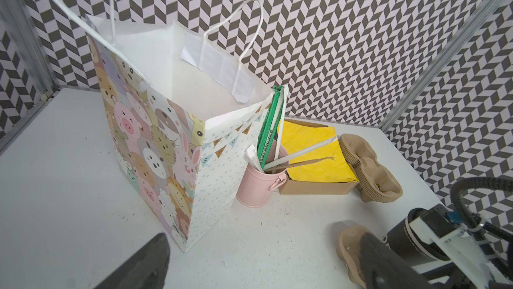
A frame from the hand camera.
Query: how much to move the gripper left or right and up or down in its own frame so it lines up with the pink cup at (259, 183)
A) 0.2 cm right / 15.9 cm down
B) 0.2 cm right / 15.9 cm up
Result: A) 0.2 cm right / 15.9 cm down
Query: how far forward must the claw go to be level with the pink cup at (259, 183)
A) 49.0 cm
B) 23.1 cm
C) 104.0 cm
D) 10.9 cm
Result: B) 23.1 cm
